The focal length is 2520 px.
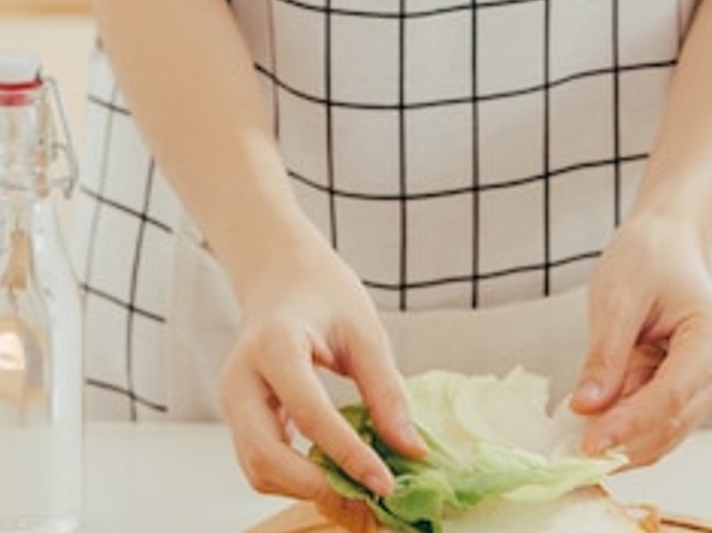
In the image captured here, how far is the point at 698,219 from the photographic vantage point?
152cm

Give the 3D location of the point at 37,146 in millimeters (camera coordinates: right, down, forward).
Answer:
(-174, -66, 1386)

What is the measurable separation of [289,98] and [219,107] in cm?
18

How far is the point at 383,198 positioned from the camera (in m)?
1.79

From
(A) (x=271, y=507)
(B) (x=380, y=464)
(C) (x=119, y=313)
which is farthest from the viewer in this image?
(C) (x=119, y=313)

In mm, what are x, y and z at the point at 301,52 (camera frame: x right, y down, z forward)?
(-38, -151, 1787)

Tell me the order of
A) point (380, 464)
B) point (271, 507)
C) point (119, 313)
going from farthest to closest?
point (119, 313)
point (271, 507)
point (380, 464)

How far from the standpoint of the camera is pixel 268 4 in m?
1.80

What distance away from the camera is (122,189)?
1.91m

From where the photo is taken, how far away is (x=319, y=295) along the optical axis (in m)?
1.39

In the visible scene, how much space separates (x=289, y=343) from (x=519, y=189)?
0.48 meters

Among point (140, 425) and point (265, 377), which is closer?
point (265, 377)

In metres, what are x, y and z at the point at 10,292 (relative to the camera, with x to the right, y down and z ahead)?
(-0.19, 0.01, 1.42)

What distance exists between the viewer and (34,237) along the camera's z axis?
1416mm

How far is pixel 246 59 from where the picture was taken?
66.9 inches

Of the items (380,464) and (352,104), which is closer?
(380,464)

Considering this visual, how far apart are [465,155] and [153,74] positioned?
236mm

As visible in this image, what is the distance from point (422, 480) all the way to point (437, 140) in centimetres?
52

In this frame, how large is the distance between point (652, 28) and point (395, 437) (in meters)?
0.55

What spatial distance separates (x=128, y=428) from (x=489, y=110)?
336mm

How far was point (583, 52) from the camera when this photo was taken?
1.77 metres

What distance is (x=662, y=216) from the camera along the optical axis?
151 centimetres

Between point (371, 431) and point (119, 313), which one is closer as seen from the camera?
point (371, 431)
